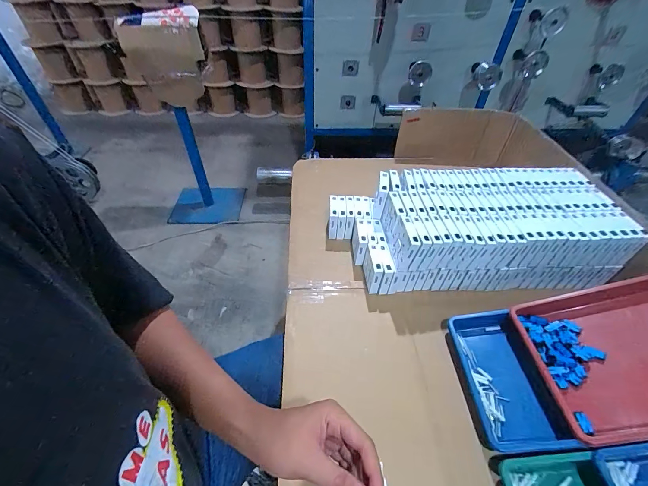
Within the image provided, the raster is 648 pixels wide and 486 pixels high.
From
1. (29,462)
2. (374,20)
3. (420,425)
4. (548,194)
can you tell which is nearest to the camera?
(29,462)

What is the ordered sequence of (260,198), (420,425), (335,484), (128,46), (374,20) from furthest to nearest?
(260,198) → (374,20) → (128,46) → (420,425) → (335,484)

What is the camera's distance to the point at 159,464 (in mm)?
264

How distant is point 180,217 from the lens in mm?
1995

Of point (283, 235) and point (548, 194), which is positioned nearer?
point (548, 194)

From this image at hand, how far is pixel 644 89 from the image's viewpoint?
5.518ft

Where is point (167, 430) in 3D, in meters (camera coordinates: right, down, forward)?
(-0.154, 0.184, 0.293)

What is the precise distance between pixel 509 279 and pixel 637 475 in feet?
1.210

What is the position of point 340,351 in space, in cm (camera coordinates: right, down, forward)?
(3.3, 21.8, 59.9)

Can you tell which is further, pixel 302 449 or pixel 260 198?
pixel 260 198

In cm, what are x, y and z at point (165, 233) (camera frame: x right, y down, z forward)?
(-100.2, -5.8, 188.3)

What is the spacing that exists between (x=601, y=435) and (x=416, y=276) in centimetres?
37.5

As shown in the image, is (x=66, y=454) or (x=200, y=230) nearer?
(x=66, y=454)

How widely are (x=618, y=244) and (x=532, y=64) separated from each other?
1499 mm

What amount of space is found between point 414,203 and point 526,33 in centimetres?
165.9

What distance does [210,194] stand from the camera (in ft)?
6.917

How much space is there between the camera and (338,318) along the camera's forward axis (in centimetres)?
66.0

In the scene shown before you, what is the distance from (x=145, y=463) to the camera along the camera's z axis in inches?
9.56

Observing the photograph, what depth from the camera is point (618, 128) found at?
187.3 centimetres

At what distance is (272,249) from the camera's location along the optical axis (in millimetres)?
1800

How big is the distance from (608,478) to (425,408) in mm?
255

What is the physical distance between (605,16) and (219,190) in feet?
7.849

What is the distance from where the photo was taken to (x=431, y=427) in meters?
0.532
